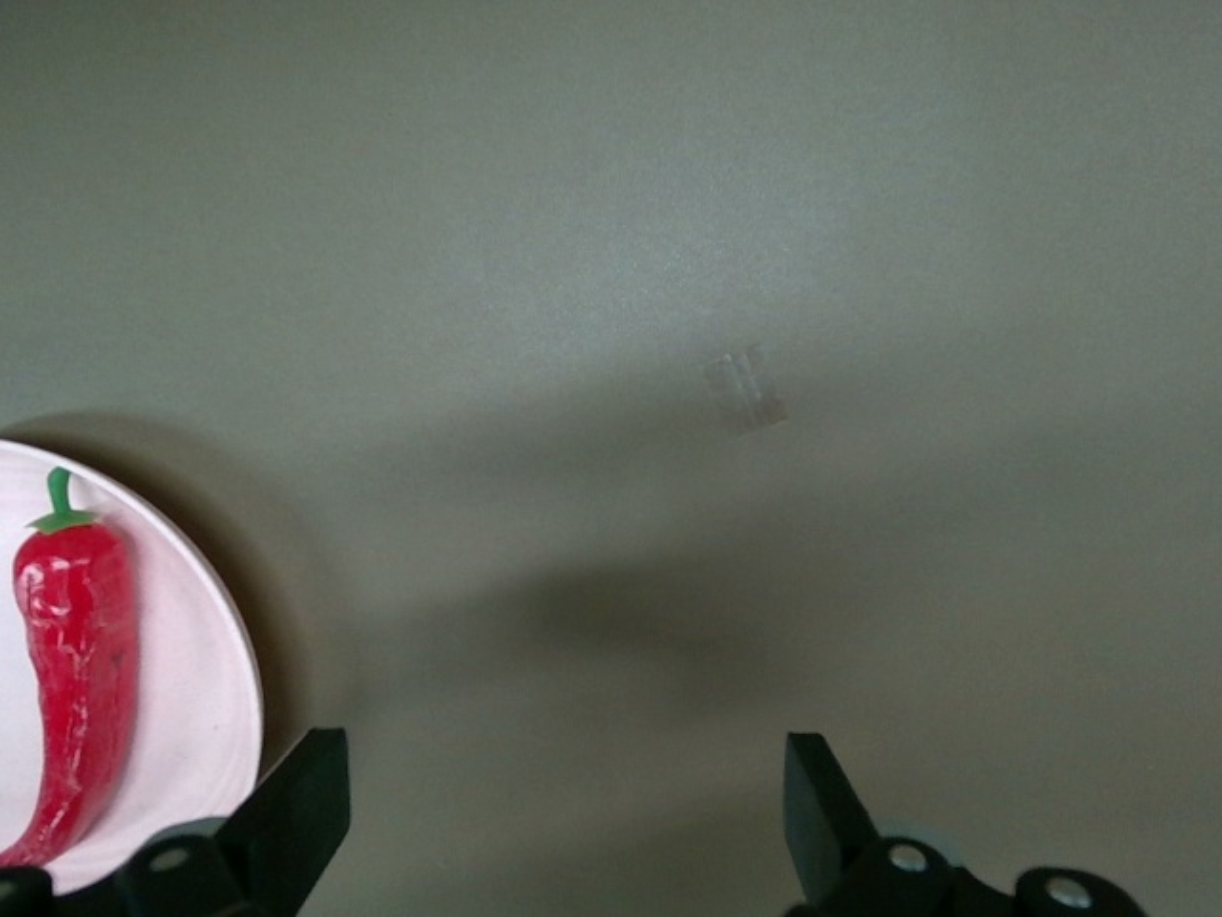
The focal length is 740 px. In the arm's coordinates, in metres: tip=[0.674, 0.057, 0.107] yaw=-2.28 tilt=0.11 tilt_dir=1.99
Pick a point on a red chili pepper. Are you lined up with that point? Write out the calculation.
Red chili pepper: at (73, 587)
Where the gripper would land: (605, 572)
Gap right in the image ≈ -0.180 m
Gap up in the image ≈ 0.006 m (as if seen from straight overhead; perspective puts the point's pixel below the landing spot)
Image right, in the arm's axes = (cos(yaw), sin(yaw)) = (cos(-2.28), sin(-2.28)) = (-0.651, -0.759)
Image up, in the arm's axes = (-sin(yaw), cos(yaw)) = (0.759, -0.651)
Move = gap right · image right + gap up · image up = -0.180 · (-0.651, -0.759) + 0.006 · (0.759, -0.651) = (0.122, 0.133) m
New position = tip + move = (0.674, 0.057) + (0.122, 0.133) = (0.796, 0.190) m
Length of the move = √(0.122² + 0.133²) = 0.180 m
Lined up (within 0.02 m)? 0.180 ≥ 0.02, so no
